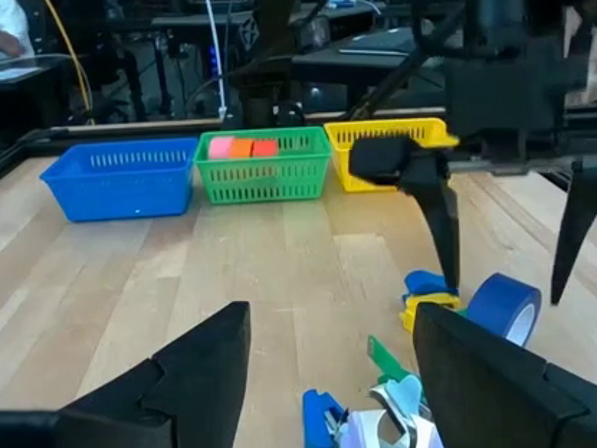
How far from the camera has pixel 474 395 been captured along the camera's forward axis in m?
0.08

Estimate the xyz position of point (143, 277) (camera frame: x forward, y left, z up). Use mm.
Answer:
(401, 136, -47)

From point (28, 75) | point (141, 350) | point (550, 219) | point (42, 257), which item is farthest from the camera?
point (28, 75)

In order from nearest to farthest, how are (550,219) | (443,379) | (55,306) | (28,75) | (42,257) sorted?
(443,379) → (55,306) → (42,257) → (550,219) → (28,75)

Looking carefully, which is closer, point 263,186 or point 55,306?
point 55,306

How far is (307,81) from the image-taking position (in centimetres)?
111.6

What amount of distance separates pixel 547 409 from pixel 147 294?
1.170ft

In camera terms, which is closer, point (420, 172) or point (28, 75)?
point (420, 172)

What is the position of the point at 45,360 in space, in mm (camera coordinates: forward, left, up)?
(309, 174, -94)

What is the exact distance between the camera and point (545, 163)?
0.845 feet

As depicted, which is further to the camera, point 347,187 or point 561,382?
point 347,187

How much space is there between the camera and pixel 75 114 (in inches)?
89.95

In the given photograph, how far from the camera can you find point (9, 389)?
285 millimetres

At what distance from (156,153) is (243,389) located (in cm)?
52.6

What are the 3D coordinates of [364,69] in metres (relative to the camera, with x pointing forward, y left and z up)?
(1.036, -0.143, 0.337)

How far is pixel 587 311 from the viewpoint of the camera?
332mm

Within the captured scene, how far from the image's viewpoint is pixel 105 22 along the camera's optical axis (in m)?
2.71

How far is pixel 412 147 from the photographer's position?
29.1 centimetres

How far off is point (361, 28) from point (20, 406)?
1.39 metres

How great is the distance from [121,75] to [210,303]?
289.3 cm

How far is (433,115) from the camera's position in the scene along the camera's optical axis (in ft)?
2.57

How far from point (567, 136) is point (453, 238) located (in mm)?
82
